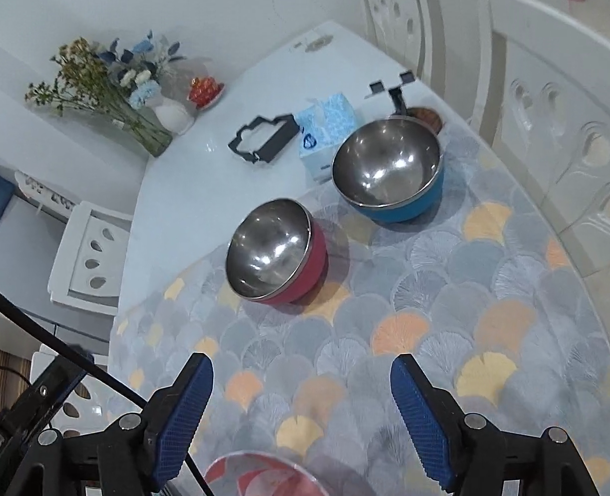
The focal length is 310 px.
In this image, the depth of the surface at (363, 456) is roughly 23.2 cm.
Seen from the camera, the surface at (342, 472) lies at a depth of 23.2 cm.
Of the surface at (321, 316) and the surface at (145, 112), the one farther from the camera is the surface at (145, 112).
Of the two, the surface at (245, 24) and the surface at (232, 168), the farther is the surface at (245, 24).
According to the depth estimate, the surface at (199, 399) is 9.4 cm from the camera.
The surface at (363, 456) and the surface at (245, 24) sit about 104.7 cm from each other.
